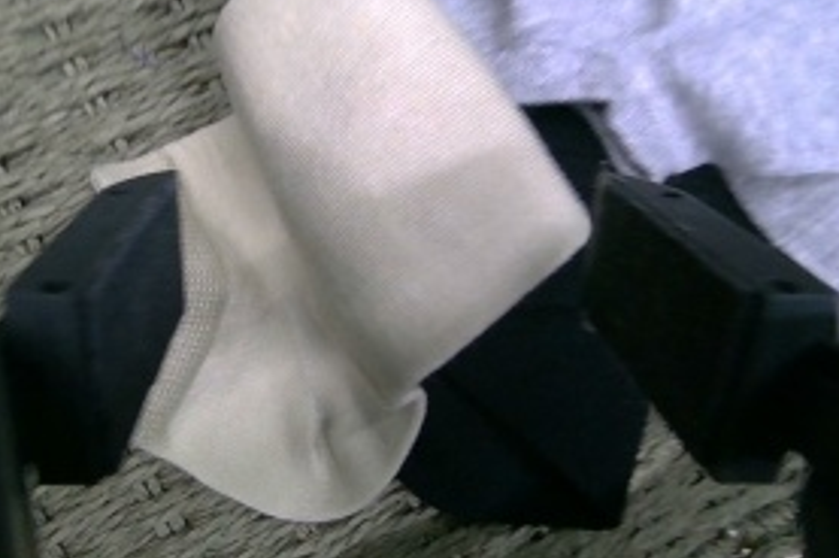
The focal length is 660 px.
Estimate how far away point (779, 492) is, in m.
0.176
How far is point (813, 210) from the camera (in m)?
0.152
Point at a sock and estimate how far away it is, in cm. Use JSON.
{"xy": [383, 213], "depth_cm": 11.5}
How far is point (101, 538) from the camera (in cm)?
15.3
